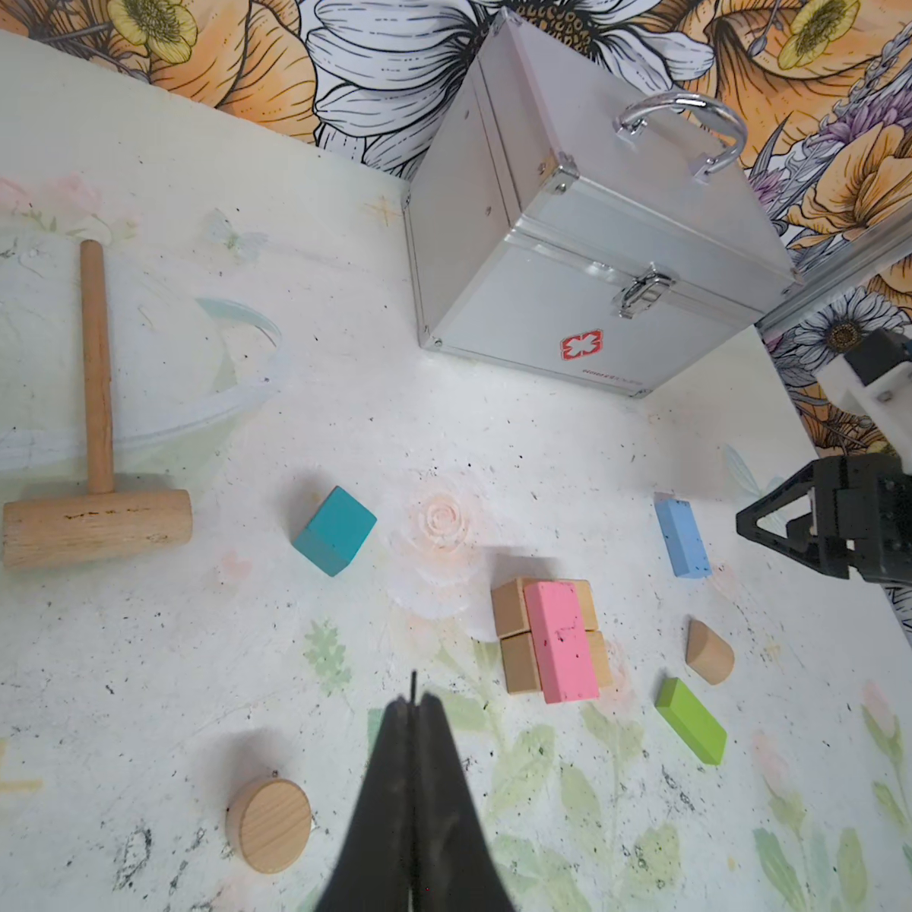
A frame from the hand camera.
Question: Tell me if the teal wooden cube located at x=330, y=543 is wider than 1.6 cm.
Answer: Yes.

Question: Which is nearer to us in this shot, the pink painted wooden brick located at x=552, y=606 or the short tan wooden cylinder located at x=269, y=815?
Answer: The short tan wooden cylinder.

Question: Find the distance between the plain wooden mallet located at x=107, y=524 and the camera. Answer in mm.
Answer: 228 mm.

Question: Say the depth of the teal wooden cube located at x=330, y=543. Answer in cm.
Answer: 26.8 cm.

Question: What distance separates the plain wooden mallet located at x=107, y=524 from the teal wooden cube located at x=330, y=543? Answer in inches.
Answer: 4.0 in.

